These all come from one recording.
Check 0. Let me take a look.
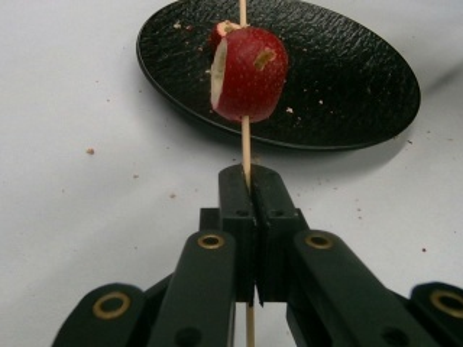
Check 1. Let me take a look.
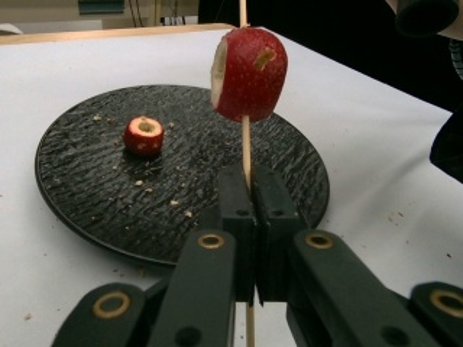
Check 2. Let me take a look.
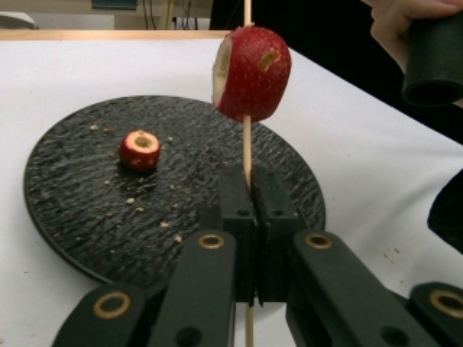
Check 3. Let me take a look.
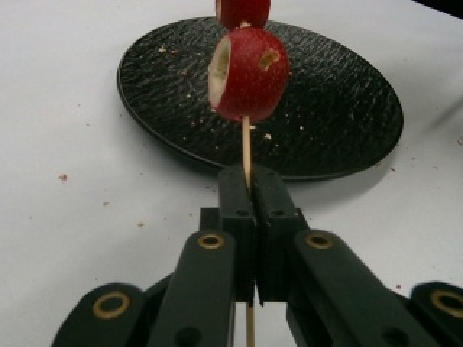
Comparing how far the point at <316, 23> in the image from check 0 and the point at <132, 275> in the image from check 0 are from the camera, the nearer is the point at <132, 275> in the image from check 0.
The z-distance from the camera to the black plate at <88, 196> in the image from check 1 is 18.5 centimetres.
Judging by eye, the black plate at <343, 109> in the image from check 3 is 24.1 centimetres from the camera.
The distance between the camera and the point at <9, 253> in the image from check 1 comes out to 16.3 centimetres.
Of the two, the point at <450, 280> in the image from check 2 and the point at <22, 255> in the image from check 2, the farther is the point at <450, 280> in the image from check 2.
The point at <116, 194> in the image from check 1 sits 19.5 centimetres from the camera.
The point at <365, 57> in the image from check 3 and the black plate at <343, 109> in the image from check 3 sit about 13.4 centimetres from each other.
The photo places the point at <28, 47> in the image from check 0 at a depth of 23.2 centimetres.
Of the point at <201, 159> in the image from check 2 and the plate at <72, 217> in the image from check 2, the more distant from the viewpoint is the point at <201, 159> in the image from check 2.
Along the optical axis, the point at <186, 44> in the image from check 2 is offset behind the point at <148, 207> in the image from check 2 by 29.0 centimetres.
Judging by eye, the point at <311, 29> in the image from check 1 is 72.9 centimetres from the camera.
